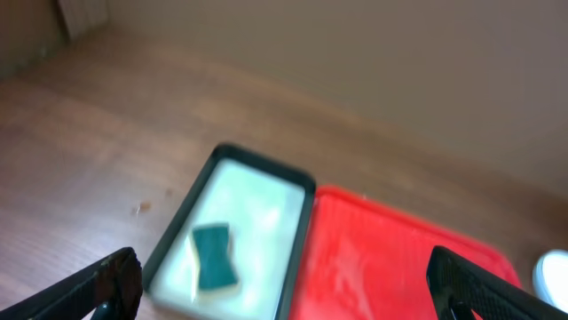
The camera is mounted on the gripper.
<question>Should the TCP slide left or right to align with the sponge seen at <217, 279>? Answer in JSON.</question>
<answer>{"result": "left"}</answer>
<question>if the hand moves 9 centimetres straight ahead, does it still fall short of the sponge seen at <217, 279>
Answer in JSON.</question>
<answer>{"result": true}</answer>
